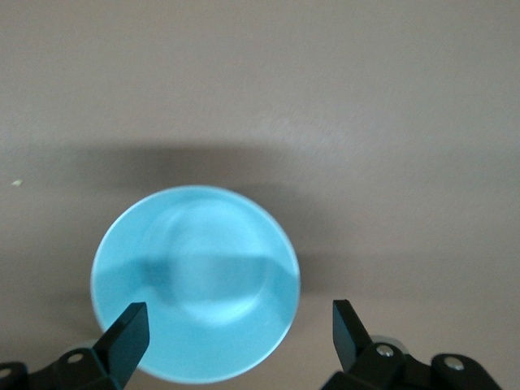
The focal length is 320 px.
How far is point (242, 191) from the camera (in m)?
0.226
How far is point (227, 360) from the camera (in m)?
0.202
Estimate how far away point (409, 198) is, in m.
0.230
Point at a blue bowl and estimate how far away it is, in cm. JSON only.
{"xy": [197, 252], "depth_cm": 22.9}
